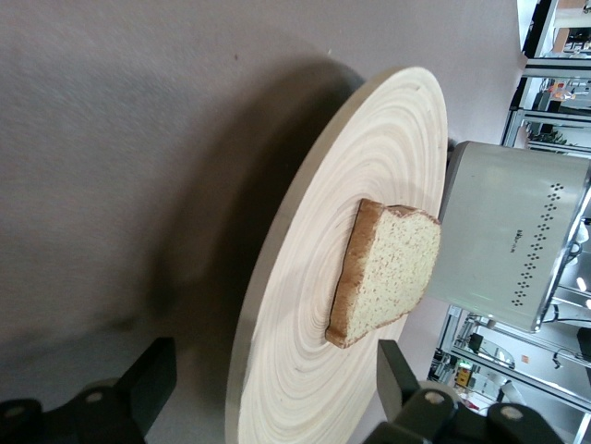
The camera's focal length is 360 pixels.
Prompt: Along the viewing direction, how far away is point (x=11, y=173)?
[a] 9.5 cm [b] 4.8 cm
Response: a

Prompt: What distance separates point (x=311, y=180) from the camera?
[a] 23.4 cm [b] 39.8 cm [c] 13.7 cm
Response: c

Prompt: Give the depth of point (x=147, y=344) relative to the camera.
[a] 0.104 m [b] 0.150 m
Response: b

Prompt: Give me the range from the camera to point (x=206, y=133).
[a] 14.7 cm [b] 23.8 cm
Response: a

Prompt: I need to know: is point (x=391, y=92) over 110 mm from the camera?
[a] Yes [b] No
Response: a

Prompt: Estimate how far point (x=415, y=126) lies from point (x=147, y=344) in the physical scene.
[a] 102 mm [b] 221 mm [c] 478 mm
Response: b

